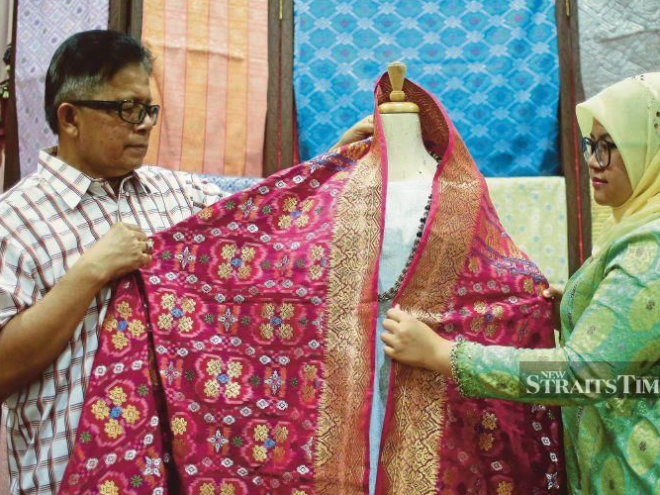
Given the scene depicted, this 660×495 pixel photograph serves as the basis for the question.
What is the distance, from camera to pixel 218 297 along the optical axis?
4.81 feet

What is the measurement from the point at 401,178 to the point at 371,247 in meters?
0.17

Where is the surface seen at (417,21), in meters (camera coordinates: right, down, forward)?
(0.35, -0.91, 2.85)

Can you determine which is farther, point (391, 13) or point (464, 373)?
point (391, 13)

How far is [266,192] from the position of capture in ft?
5.02

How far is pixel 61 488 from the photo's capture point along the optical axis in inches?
50.1

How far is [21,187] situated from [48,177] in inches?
2.3

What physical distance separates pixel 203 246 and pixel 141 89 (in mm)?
390

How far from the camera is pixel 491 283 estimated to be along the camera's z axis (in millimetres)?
1430

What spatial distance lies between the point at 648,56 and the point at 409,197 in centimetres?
169

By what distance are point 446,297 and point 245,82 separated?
165cm

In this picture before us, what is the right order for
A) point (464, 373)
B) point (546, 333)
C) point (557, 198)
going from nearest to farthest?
point (464, 373) → point (546, 333) → point (557, 198)

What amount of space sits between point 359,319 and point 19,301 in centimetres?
66

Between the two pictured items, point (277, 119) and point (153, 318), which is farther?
point (277, 119)

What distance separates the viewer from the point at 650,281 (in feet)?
3.90

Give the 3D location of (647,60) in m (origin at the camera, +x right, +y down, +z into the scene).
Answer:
(1.20, -0.71, 2.62)

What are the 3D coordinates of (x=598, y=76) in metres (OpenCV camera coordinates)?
(1.03, -0.66, 2.68)

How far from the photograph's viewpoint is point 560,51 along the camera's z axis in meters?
2.74

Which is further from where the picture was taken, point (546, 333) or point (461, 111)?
point (461, 111)

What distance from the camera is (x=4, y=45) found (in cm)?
319

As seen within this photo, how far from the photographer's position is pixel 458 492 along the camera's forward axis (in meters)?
1.29

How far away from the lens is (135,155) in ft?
5.28

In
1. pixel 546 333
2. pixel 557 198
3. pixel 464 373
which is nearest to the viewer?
pixel 464 373
